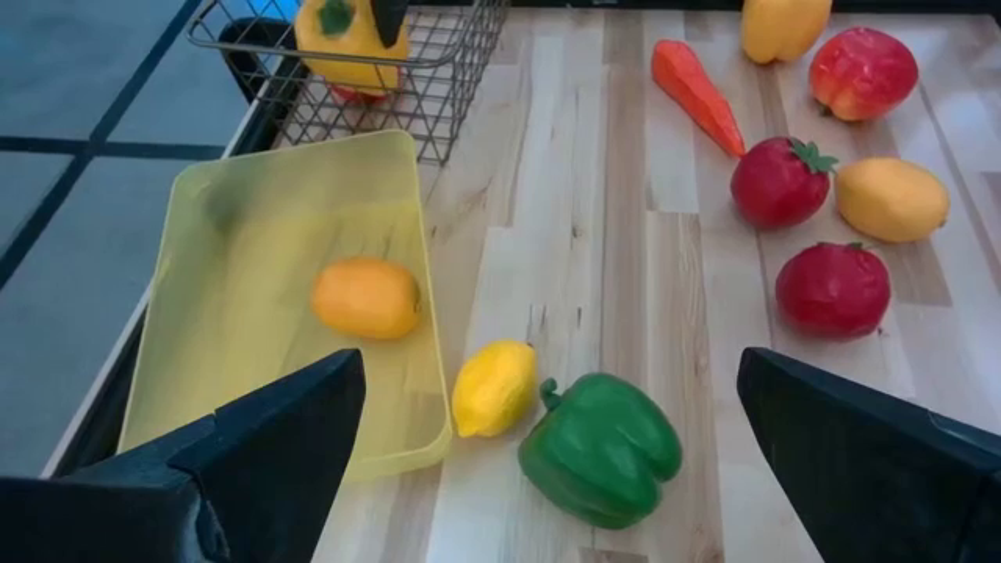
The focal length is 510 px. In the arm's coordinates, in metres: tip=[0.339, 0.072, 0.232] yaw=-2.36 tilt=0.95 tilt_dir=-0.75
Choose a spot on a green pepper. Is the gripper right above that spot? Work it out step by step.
Green pepper: at (599, 452)
Where the gripper would land: (544, 538)
Gap right in the image ≈ 0.030 m
Gap up in the image ≈ 0.031 m
Image right, in the arm's axes = (cos(yaw), sin(yaw)) = (cos(-2.36), sin(-2.36)) = (-0.710, -0.704)
Image up, in the arm's axes = (-sin(yaw), cos(yaw)) = (0.704, -0.710)
Move = gap right * image right + gap up * image up = 0.030 * (-0.710, -0.704) + 0.031 * (0.704, -0.710) = (0.001, -0.043) m
Goal = tip + move = (0.339, 0.072) + (0.001, -0.043) = (0.340, 0.029) m
Length of the move = sqrt(0.001^2 + (-0.043)^2) = 0.043 m
Lined up (within 0.02 m)? 0.043 >= 0.02, so no
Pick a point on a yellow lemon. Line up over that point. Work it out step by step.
Yellow lemon: at (495, 383)
Where the gripper would land: (544, 538)
Gap right in the image ≈ -0.027 m
Gap up in the image ≈ 0.081 m
Image right, in the arm's axes = (cos(yaw), sin(yaw)) = (cos(-2.36), sin(-2.36)) = (-0.710, -0.704)
Image up, in the arm's axes = (-sin(yaw), cos(yaw)) = (0.704, -0.710)
Move = gap right * image right + gap up * image up = -0.027 * (-0.710, -0.704) + 0.081 * (0.704, -0.710) = (0.076, -0.039) m
Goal = tip + move = (0.339, 0.072) + (0.076, -0.039) = (0.415, 0.033) m
Length of the move = sqrt(0.076^2 + (-0.039)^2) = 0.085 m
Lined up already (within 0.02 m)? 0.085 >= 0.02, so no
